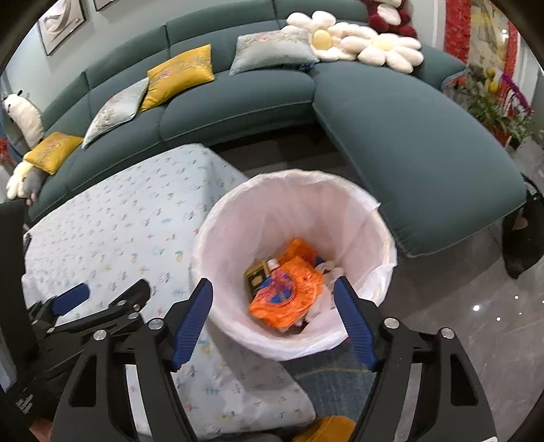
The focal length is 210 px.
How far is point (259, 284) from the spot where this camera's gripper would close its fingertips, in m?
0.258

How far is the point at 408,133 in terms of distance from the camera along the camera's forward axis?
0.460 m

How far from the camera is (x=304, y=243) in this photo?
431mm

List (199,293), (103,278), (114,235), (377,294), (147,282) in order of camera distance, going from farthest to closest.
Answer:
(114,235)
(103,278)
(377,294)
(147,282)
(199,293)

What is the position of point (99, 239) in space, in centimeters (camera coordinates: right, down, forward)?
(-37.6, 2.4, 34.0)

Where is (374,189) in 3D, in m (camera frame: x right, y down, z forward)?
(0.254, -0.100, 0.482)

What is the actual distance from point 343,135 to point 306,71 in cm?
54.7

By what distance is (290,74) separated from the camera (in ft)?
2.504

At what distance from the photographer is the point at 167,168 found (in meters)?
0.423

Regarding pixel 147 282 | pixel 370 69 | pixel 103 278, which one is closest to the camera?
pixel 147 282

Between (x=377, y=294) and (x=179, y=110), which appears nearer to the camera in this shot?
(x=377, y=294)

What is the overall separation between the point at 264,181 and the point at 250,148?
896 mm

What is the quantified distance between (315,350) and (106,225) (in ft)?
1.523

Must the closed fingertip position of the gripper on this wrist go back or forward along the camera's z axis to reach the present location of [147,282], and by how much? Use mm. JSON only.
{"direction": "forward", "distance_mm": 23}

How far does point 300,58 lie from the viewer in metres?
0.740

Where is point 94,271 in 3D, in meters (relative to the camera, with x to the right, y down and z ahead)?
(-0.352, 0.085, 0.298)

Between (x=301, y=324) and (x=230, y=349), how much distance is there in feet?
0.464

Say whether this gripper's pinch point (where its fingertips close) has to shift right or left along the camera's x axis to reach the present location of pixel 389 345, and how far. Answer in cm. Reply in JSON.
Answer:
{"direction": "right", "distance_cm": 4.3}

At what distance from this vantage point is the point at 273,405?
22.3 cm

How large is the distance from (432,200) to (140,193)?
25.51 inches

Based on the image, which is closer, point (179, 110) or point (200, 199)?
point (200, 199)

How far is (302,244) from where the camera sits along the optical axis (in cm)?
43.0

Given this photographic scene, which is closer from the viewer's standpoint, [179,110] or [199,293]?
[199,293]

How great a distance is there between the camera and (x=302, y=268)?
364 mm

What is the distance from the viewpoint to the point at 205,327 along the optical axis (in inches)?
9.23

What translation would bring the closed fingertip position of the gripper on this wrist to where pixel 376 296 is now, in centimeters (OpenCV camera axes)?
(11.1, 3.7, 7.3)

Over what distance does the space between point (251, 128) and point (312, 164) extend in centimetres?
34.8
